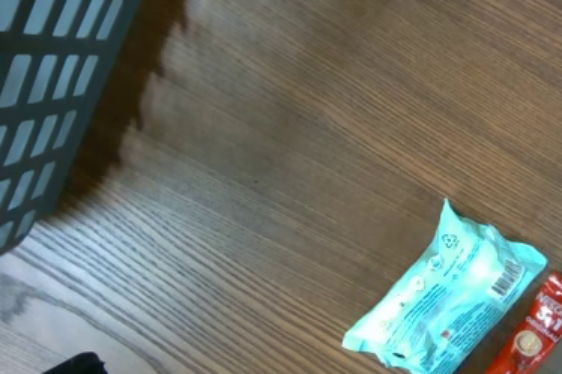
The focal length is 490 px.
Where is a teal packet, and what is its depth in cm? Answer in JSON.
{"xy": [462, 286], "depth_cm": 32.0}
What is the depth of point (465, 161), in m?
0.335
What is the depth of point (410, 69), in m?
0.323
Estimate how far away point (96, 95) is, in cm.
31.4
